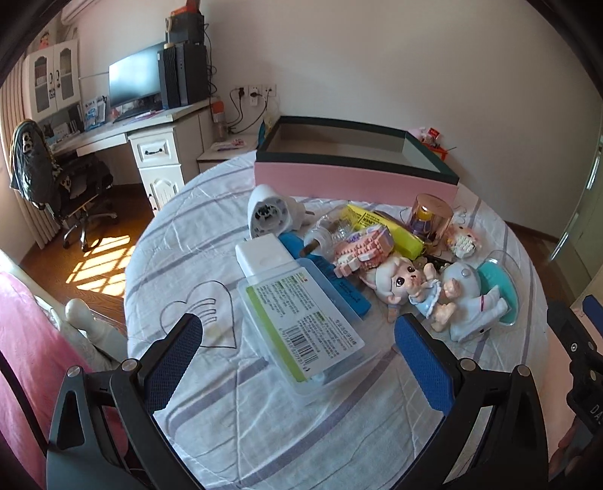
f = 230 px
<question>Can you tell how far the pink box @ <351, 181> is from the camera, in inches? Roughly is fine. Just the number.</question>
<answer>11</answer>
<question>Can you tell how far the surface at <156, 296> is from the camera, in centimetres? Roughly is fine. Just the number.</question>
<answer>17</answer>
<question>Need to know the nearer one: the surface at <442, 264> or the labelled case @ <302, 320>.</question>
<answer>labelled case @ <302, 320></answer>
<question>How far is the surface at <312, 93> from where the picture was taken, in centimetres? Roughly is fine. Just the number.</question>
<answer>113</answer>
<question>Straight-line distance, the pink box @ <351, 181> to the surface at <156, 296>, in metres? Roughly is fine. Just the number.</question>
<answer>0.24</answer>
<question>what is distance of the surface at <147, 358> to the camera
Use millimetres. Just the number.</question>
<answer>67</answer>
